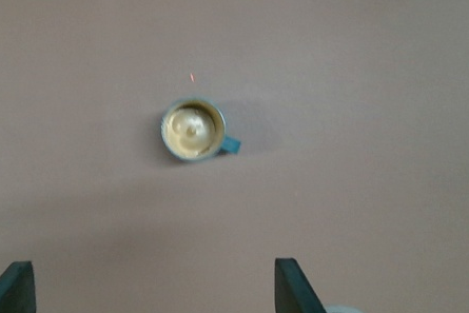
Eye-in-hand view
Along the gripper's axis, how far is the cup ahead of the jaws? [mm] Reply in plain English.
About 442 mm.
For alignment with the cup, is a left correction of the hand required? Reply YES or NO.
NO
